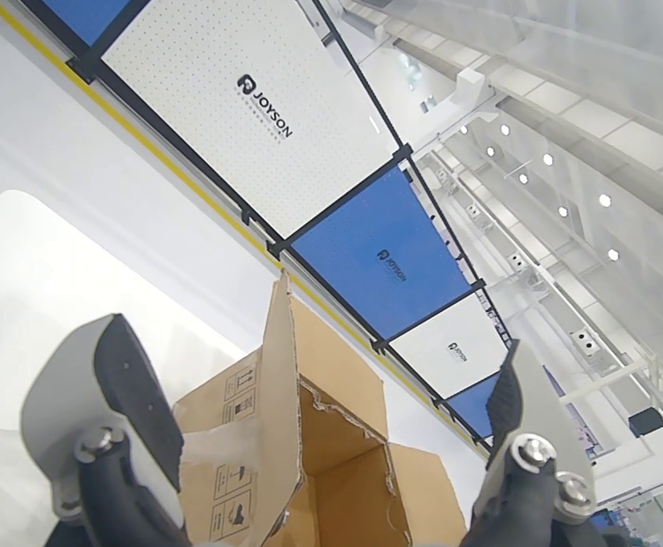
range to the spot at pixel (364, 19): 311.2 in.
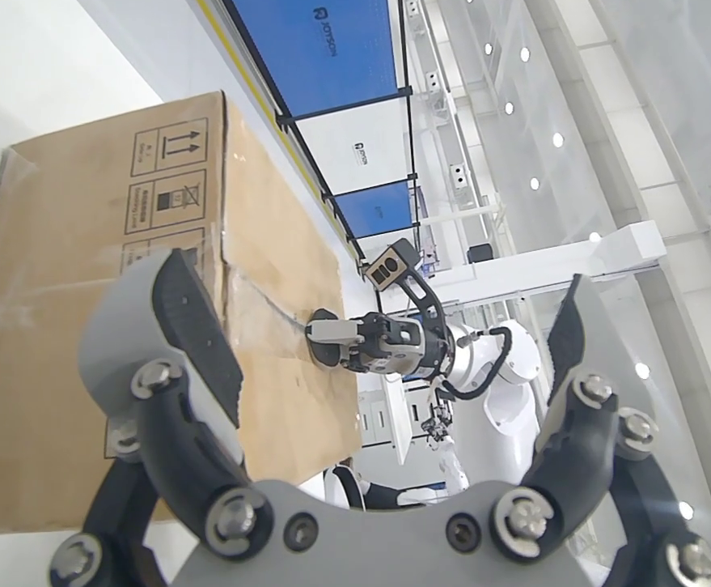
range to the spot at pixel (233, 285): 8.5 in.
